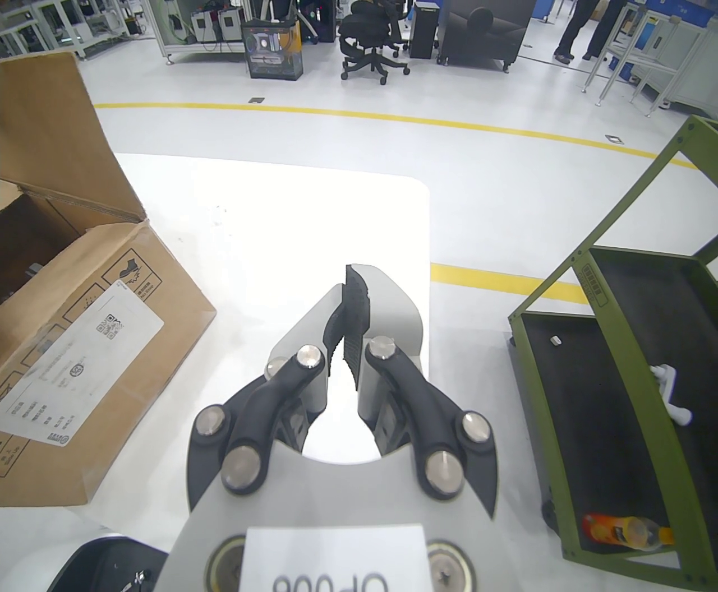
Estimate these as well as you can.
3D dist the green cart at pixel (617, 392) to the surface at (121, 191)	123.4cm
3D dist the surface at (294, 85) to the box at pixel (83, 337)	288.0cm
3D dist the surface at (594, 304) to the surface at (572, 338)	36.8cm
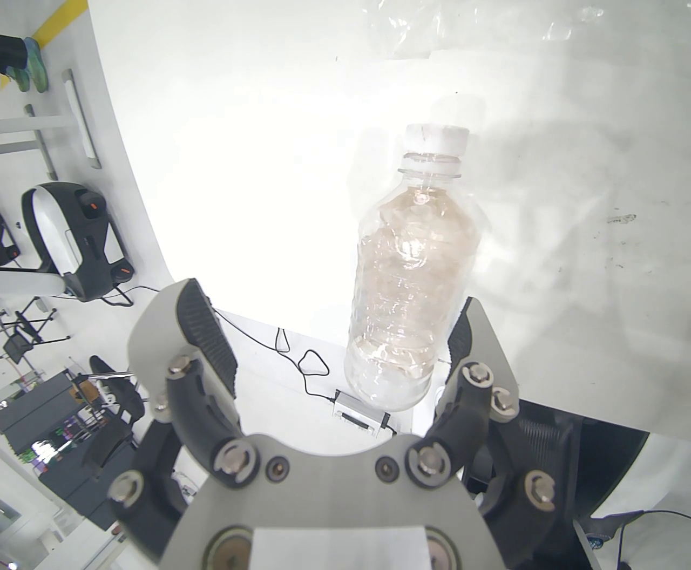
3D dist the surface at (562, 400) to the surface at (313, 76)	29.1cm
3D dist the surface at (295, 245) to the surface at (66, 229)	178.8cm
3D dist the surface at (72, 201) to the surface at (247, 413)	171.0cm
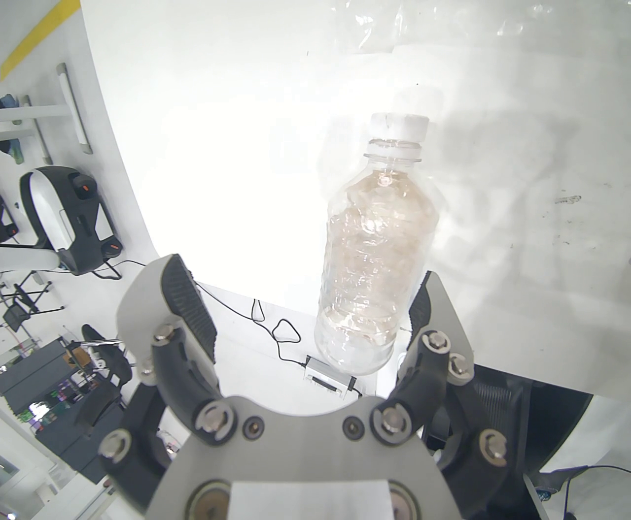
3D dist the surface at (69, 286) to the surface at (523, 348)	384.1cm
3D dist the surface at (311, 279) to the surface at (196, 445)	18.7cm
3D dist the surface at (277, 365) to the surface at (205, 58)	152.4cm
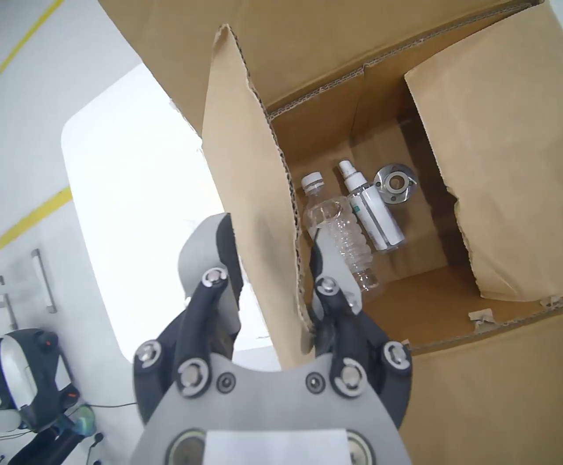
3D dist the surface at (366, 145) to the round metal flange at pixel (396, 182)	7.1cm
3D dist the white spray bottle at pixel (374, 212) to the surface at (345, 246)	5.8cm
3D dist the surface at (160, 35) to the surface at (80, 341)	196.2cm
